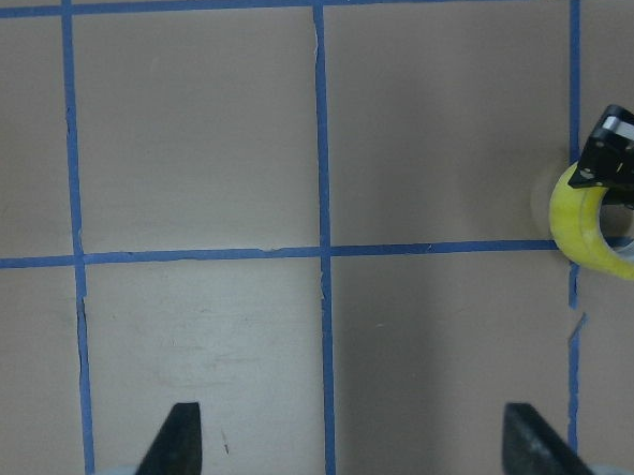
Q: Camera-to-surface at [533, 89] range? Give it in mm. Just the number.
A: 475
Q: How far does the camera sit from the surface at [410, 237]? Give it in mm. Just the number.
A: 483
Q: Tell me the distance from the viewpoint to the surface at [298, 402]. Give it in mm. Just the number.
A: 491
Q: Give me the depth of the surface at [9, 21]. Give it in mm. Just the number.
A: 466
